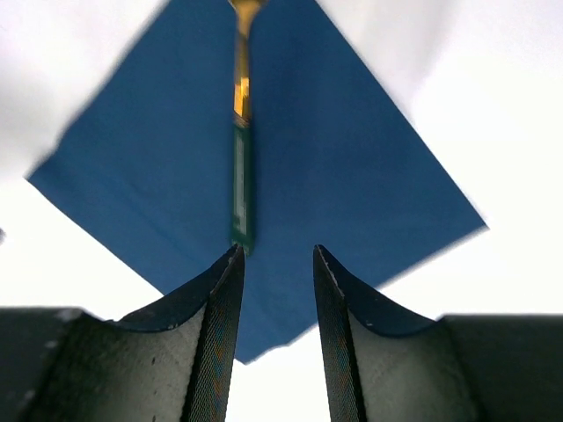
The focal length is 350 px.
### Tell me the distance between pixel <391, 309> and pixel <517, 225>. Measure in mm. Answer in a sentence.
They're about 154 millimetres apart.

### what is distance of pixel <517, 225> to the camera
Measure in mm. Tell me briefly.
Looks like 191 millimetres.

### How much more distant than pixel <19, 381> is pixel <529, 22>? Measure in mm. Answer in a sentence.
My estimate is 121 millimetres.

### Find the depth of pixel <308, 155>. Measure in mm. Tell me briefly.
Maybe 191 millimetres.

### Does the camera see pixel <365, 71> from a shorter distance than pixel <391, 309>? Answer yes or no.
no

